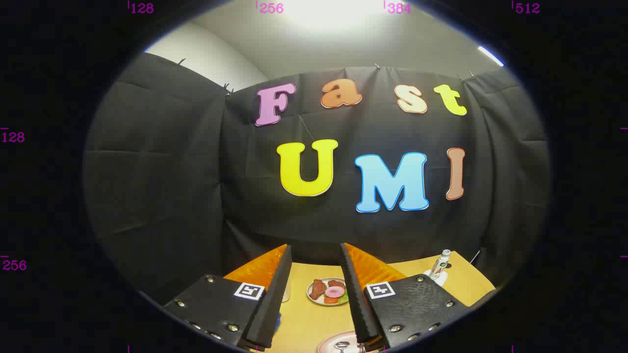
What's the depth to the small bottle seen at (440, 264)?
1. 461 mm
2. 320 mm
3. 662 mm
1
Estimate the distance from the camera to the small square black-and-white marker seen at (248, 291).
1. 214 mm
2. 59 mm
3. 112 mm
2
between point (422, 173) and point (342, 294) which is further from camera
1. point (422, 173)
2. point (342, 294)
1
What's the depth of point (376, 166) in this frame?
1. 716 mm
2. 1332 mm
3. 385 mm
1
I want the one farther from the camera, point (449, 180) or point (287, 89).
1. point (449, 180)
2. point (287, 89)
2
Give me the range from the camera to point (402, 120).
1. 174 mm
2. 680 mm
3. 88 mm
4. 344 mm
2
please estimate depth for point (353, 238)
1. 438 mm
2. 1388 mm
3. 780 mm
3
